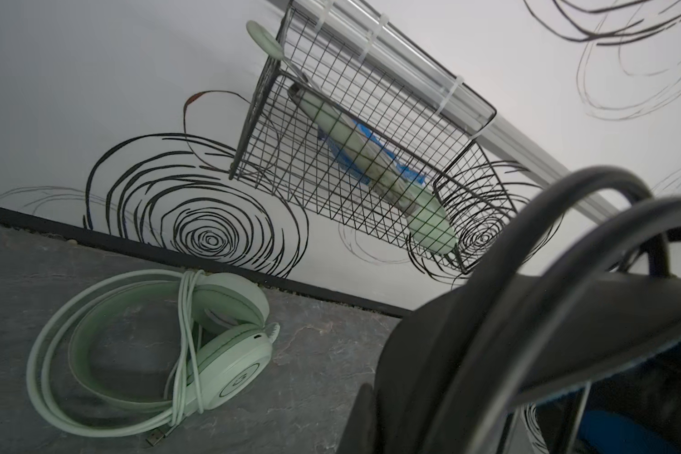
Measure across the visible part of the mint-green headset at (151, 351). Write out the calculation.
Actual span ≈ 17.6 cm
Endpoints: (137, 271), (164, 424)
Span in the image = sqrt((164 - 137)^2 + (424 - 271)^2) = 155 px
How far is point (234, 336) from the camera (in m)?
0.35
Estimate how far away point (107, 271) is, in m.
0.41
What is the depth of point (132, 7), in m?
0.30
